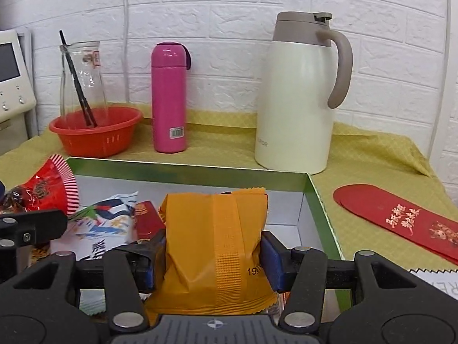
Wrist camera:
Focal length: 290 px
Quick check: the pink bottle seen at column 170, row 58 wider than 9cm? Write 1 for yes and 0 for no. 0
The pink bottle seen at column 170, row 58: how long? 20.1cm
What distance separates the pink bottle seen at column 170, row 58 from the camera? 47.6cm
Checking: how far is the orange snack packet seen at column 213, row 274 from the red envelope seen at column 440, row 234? 34.2cm
